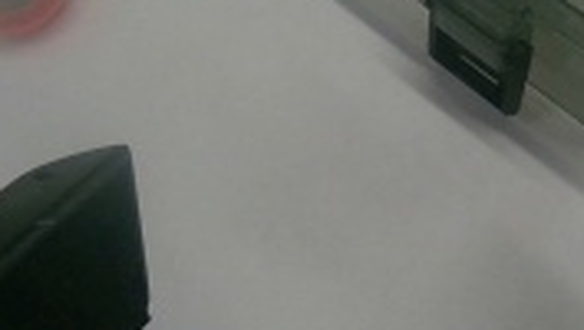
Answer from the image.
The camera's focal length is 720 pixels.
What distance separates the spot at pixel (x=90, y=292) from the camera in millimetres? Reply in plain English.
It's 82 millimeters away.

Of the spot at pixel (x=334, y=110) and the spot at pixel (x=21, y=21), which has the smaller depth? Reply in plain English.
Should be the spot at pixel (x=334, y=110).

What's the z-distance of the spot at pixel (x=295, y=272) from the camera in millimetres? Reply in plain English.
It's roughly 165 millimeters from the lens.

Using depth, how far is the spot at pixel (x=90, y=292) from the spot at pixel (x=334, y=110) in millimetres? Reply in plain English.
Best guess: 106 millimeters.

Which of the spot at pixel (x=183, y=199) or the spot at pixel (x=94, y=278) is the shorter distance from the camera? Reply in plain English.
The spot at pixel (x=94, y=278) is in front.

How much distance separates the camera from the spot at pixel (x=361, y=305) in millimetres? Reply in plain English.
Roughly 158 millimeters from the viewpoint.

